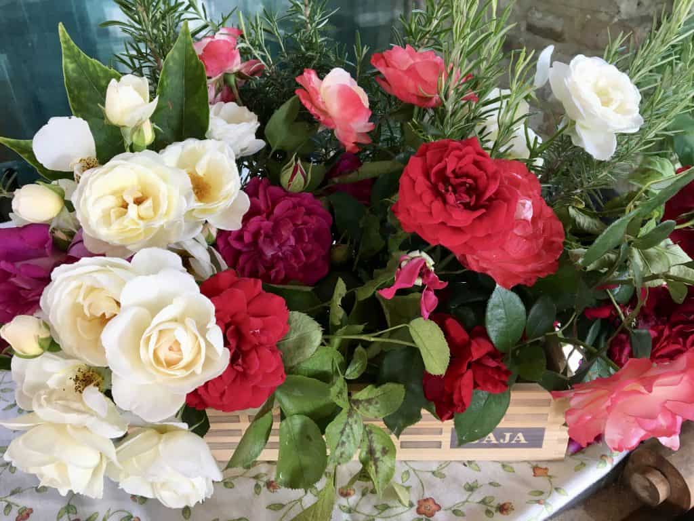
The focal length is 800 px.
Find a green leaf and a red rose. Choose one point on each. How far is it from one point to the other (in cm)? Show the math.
Green leaf: at (89, 94), depth: about 54.9 cm
Red rose: at (244, 343), depth: about 47.7 cm
Difference across the image: about 20.1 cm
Depth difference = 54.9 - 47.7 = 7.2 cm
Distance = sqrt(difference across the image^2 + depth difference^2) = sqrt(20.1^2 + 7.2^2) = 21.4 cm
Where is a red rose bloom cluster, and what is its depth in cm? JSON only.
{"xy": [480, 211], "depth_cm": 49.0}
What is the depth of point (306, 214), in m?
0.599
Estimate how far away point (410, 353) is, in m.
0.586
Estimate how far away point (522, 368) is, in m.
0.577
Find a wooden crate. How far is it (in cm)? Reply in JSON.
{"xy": [435, 436], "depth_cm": 64.6}
